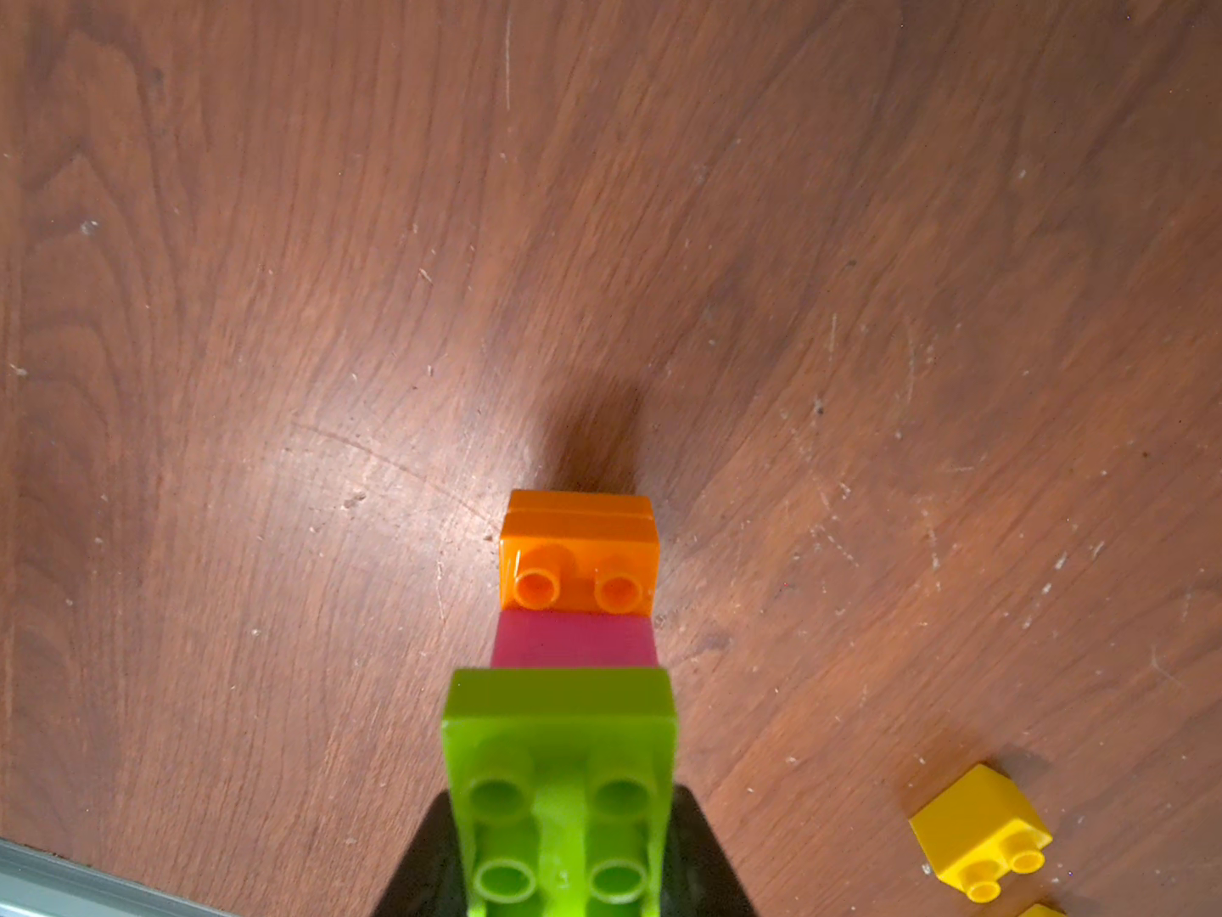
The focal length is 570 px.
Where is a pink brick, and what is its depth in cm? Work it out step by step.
Position in the image: (572, 643)
Opposite edges: (495, 639), (653, 639)
Apparent size = 653 - 495 = 158 px
Real size ≈ 3.0 cm
Depth = focal length × real size / apparent size = 570 × 3.0 / 158 = 10.8 cm
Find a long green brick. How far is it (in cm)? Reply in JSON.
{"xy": [563, 837], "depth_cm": 8.1}
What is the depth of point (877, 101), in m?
0.115
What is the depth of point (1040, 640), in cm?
16.5
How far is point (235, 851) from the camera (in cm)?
22.1
